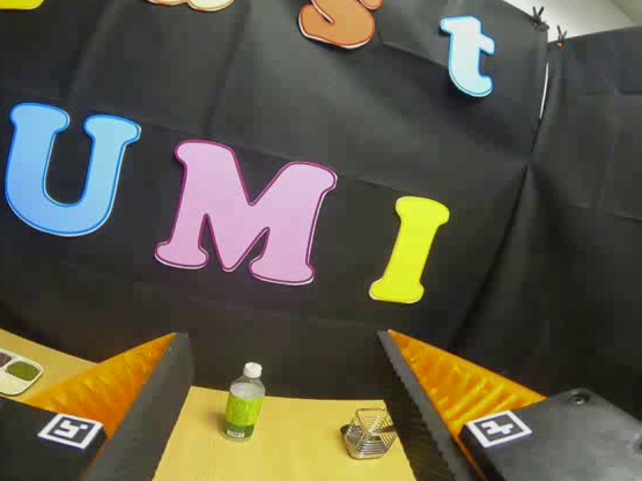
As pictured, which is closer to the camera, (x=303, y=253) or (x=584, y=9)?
(x=303, y=253)

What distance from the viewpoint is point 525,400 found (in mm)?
89

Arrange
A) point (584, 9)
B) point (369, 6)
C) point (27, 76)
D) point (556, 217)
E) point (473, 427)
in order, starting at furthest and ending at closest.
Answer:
point (584, 9) → point (556, 217) → point (369, 6) → point (27, 76) → point (473, 427)

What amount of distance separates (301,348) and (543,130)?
982 mm

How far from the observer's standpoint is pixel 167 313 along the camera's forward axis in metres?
0.800

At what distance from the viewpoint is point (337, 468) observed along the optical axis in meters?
0.579

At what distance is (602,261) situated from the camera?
784 mm

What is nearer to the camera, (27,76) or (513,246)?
(27,76)

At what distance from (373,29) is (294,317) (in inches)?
32.65

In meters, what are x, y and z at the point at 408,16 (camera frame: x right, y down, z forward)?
(0.250, -0.665, 0.819)

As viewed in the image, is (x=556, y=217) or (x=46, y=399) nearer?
(x=46, y=399)

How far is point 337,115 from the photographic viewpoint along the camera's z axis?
2.655 ft

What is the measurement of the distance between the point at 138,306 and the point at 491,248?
902mm

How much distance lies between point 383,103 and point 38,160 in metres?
0.831

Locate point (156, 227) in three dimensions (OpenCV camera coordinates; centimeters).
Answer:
(-35.2, -2.5, 76.3)

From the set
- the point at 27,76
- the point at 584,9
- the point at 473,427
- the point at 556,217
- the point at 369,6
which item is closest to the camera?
the point at 473,427

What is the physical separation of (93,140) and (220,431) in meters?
0.747

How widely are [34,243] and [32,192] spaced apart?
13.8cm

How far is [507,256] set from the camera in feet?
3.178

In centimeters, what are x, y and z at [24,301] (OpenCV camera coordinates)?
(-71.6, 20.8, 71.9)

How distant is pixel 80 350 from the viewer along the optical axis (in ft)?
2.515

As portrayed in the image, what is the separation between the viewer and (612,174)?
2.539 ft

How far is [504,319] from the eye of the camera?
38.84 inches
